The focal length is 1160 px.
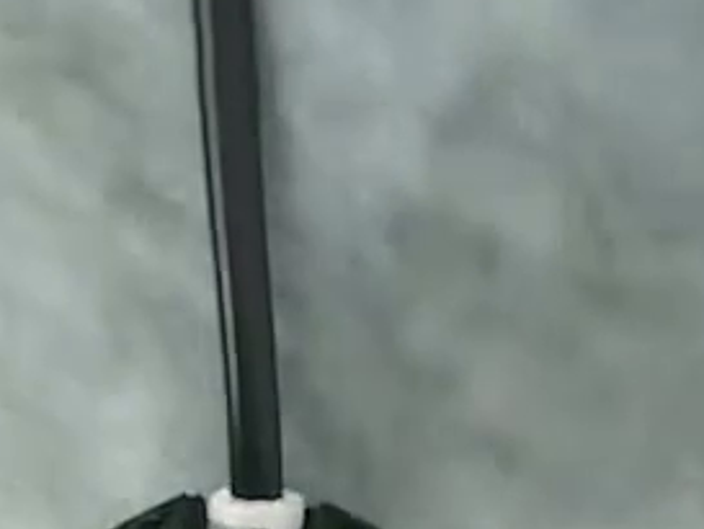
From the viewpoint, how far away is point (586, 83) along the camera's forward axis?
11.6 centimetres

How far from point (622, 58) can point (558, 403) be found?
0.04m

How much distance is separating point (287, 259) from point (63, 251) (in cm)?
2.3

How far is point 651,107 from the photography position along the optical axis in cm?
11.7

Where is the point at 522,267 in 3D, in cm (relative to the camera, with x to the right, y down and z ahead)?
(1.8, 0.0, 12.2)

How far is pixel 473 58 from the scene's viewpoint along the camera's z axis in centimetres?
11.5

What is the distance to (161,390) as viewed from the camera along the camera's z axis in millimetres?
125

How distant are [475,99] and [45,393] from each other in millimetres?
55

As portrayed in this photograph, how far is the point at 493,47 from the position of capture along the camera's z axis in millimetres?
115

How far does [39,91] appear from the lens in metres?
0.12

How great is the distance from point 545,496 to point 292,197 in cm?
4.5

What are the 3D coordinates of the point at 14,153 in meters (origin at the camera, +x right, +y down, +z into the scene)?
(-0.034, -0.011, 0.118)

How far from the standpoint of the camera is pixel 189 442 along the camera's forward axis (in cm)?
12.7

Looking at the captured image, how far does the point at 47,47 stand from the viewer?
0.376 ft

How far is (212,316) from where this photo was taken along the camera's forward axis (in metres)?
0.12

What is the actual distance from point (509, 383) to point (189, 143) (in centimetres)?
4.2

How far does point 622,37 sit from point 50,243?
2.40 inches

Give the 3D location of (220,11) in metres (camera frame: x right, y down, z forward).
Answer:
(-0.012, -0.024, 0.112)
